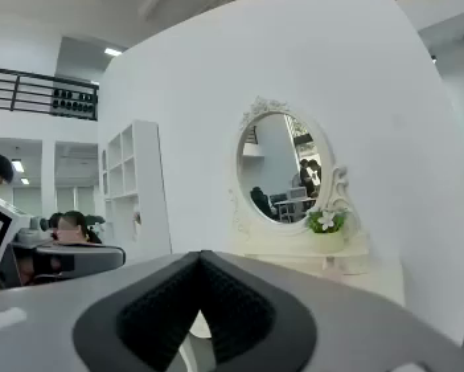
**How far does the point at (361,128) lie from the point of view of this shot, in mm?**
I'd say 780 millimetres.

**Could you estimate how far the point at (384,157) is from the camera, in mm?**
Somewhere near 741 millimetres.

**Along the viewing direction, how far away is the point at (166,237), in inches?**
Around 65.9 inches.

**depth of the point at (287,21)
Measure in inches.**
It's about 35.3 inches away.

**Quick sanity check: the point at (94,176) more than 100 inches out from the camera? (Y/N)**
Y

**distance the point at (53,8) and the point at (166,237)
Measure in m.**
Roughly 5.821 metres.

